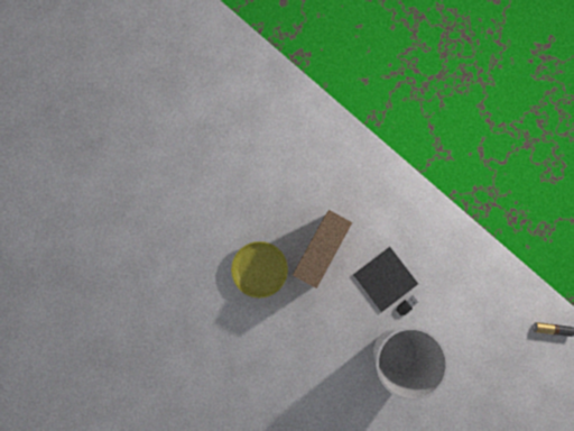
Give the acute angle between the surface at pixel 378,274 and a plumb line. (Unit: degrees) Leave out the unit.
90

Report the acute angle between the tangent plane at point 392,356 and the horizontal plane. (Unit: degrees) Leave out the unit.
0

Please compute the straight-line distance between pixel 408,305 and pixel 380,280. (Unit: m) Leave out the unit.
0.05

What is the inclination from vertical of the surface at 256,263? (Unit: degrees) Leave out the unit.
90

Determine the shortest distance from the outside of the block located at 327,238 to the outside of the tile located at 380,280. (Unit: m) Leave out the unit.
0.04

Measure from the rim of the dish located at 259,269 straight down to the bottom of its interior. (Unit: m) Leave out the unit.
0.01

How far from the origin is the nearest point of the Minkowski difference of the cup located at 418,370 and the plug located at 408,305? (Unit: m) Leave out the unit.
0.02

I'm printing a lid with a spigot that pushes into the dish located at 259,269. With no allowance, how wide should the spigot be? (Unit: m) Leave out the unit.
0.07

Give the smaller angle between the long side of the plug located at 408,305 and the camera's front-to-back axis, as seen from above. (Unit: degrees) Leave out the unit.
49

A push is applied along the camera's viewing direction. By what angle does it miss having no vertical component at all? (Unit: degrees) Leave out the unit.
84

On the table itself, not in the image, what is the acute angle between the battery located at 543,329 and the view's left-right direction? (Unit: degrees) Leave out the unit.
7

